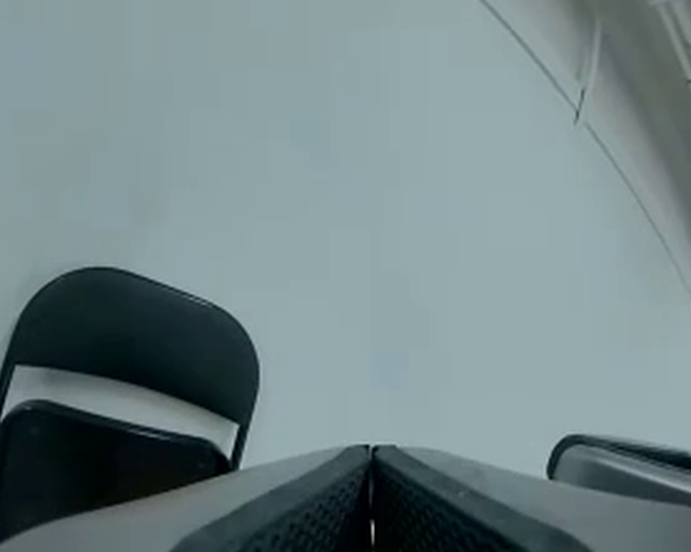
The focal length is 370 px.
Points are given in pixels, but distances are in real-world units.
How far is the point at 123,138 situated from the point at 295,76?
35.8 cm

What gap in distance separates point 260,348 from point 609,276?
4.865 ft

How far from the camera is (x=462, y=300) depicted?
977mm

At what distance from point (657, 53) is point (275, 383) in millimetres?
2828

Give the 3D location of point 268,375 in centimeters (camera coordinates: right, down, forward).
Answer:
(-15.4, 19.8, 73.2)

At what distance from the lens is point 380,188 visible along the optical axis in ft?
2.740

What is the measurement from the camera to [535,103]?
1.116 meters

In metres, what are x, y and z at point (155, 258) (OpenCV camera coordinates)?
(-0.330, -0.029, 0.622)

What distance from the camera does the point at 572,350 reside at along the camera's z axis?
4.216 ft

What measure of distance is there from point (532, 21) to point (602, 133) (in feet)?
1.946

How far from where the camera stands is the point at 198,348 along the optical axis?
65.4 cm

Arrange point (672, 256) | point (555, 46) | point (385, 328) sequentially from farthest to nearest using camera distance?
point (672, 256)
point (555, 46)
point (385, 328)

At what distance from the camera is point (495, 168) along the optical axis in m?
1.021

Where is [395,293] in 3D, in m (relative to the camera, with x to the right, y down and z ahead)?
(0.116, 0.041, 0.869)

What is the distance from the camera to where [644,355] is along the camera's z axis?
66.12 inches

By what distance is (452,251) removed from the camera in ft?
3.126

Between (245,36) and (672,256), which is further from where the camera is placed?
(672,256)

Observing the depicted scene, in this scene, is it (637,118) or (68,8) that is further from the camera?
(637,118)

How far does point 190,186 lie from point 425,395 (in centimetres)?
73.0

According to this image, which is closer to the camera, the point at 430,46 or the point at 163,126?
the point at 163,126

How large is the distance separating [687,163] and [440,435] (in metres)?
2.768

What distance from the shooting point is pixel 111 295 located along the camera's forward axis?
22.63 inches

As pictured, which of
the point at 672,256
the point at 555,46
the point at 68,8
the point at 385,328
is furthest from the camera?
the point at 672,256
